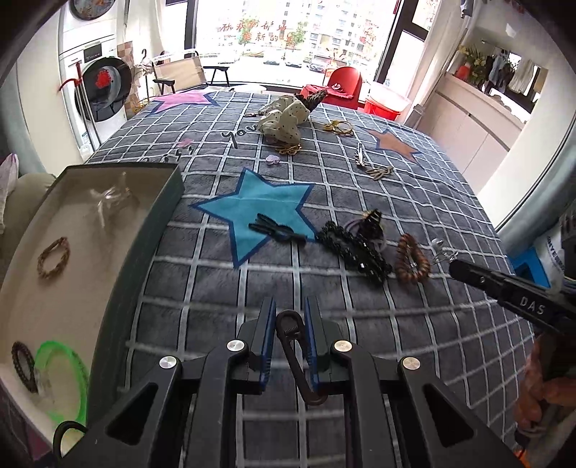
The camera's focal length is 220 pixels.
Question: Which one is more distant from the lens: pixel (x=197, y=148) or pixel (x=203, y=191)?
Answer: Pixel (x=197, y=148)

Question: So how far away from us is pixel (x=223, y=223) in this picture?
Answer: Roughly 205 millimeters

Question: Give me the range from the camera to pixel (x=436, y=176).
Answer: Roughly 348 millimeters

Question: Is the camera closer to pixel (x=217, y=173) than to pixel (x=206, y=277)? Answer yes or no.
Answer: No

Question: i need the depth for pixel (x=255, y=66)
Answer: Roughly 1502 millimeters

